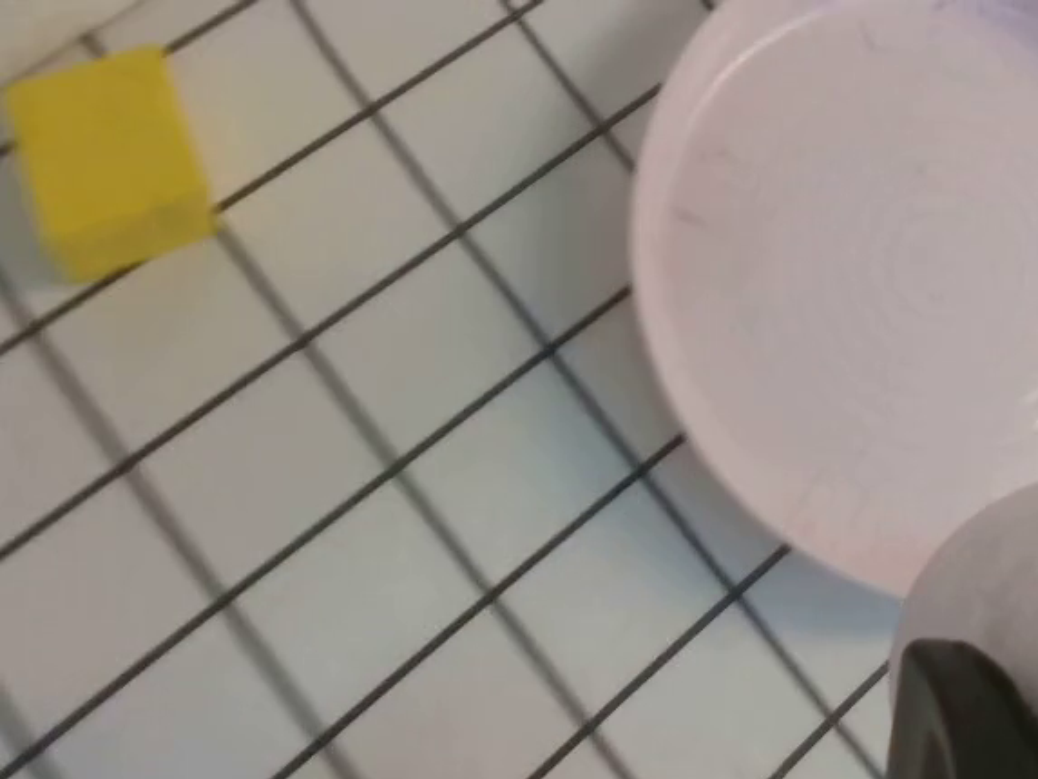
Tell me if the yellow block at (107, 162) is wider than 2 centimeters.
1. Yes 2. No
1
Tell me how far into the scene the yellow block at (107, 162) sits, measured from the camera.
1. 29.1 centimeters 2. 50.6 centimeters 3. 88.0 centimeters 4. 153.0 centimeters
1
